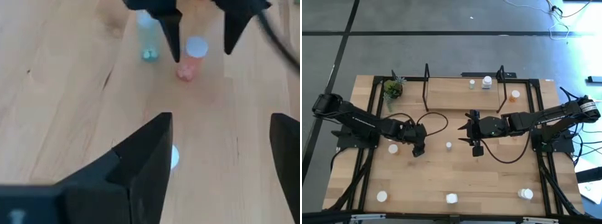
By how much should the gripper move forward to bring its tips level with the small pink-orange bottle at pixel (193, 58)?
(A) 670 mm
(B) 465 mm
(C) 322 mm
(D) 223 mm

(D) 223 mm

The small pink-orange bottle at pixel (193, 58), left or right of the fingertips, and how much?

12 mm left

